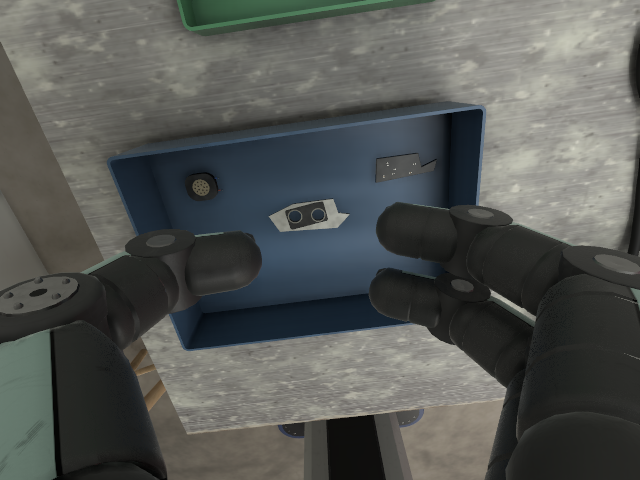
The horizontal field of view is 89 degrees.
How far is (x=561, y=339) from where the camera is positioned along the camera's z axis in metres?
0.061

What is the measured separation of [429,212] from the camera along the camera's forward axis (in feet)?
0.395

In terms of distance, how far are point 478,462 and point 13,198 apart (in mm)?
2204

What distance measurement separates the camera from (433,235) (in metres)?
0.116

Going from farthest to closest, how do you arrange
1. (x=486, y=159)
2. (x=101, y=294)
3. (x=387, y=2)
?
(x=486, y=159) → (x=387, y=2) → (x=101, y=294)

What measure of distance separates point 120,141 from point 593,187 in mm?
306

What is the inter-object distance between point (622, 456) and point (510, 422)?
4.8 cm

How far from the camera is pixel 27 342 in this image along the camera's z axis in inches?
2.72

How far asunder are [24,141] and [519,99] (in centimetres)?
121.4

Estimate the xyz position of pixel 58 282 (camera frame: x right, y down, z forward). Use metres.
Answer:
(-0.070, 0.011, 0.088)

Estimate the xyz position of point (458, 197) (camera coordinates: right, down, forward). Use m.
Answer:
(0.085, -0.026, 0.202)

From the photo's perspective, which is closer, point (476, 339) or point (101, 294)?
point (101, 294)

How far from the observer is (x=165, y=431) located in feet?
4.818

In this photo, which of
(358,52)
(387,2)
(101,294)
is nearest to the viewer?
(101,294)

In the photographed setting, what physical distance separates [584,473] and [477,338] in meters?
0.078

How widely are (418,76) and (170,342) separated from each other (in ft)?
0.866

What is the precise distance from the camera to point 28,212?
39.89 inches

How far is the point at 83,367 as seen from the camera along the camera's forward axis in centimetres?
6.5

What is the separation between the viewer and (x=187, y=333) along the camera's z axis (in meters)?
0.224

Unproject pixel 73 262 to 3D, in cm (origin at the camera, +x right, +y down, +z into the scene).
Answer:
(-82.1, 7.5, 109.2)

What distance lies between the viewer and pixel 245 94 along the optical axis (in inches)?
7.46

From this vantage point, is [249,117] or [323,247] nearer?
[249,117]

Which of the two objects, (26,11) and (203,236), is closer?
(203,236)
